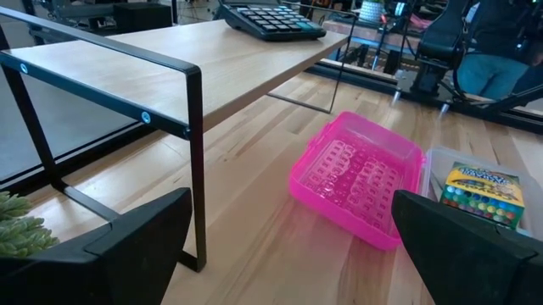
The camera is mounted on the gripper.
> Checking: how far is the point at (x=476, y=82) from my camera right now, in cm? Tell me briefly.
60.6 centimetres, roughly.
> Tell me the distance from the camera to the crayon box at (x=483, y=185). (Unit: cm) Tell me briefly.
Depth: 30.6 centimetres.
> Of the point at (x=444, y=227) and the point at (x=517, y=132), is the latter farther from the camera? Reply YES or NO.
YES
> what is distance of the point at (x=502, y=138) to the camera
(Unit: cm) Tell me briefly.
Around 51.8 centimetres.
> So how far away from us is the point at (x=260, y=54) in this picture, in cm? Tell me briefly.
29.8 centimetres from the camera.
